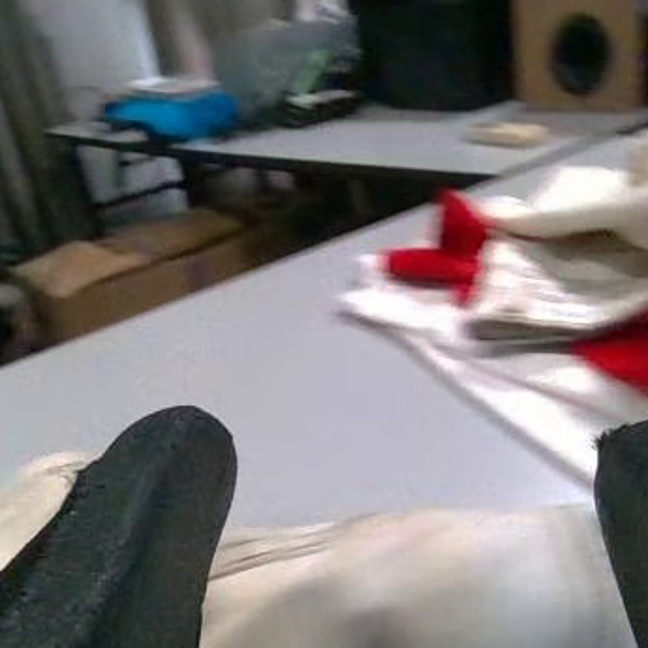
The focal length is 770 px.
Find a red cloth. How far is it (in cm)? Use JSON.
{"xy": [447, 263], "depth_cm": 56.6}
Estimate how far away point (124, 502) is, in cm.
7.3
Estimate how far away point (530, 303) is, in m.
0.47
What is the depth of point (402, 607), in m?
0.18
